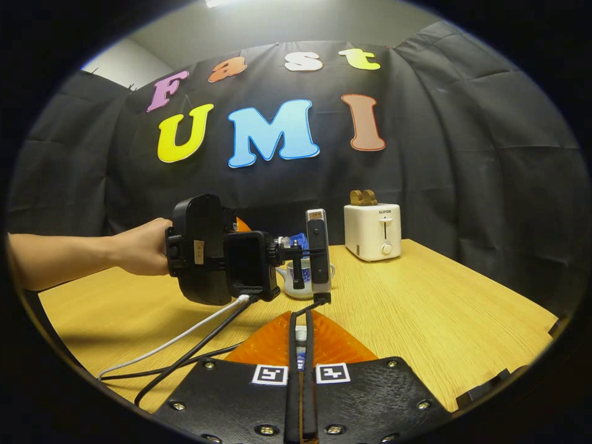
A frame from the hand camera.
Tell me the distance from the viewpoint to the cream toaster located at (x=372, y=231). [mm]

Depth: 457 millimetres.

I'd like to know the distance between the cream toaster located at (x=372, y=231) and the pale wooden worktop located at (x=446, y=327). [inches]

Looks like 12.6 inches.

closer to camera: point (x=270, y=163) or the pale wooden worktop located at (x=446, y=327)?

Looks like the pale wooden worktop located at (x=446, y=327).

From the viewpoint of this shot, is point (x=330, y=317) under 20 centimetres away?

No

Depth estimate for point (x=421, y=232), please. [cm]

It's roughly 63.8 centimetres from the lens.

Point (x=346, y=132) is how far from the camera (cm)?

Approximately 65.1 centimetres.

